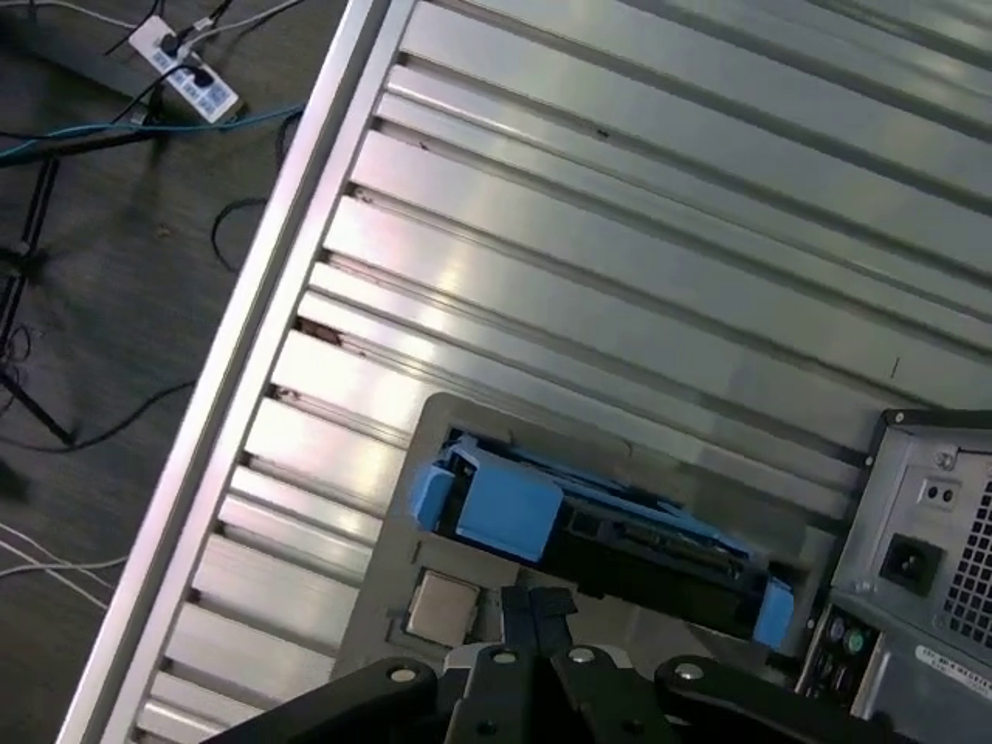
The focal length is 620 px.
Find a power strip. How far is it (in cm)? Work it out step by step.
Position in the image: (214, 101)
Edge pixels: (172, 86), (199, 58)
Size in the image = √((199 - 172)² + (86 - 58)²) = 39 px
True size ≈ 7.4 cm
Depth = focal length · true size / size in the image = 620 · 7.4 / 39 = 117.6 cm
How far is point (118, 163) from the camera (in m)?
1.183
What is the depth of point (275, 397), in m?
0.345
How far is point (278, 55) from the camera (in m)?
1.205
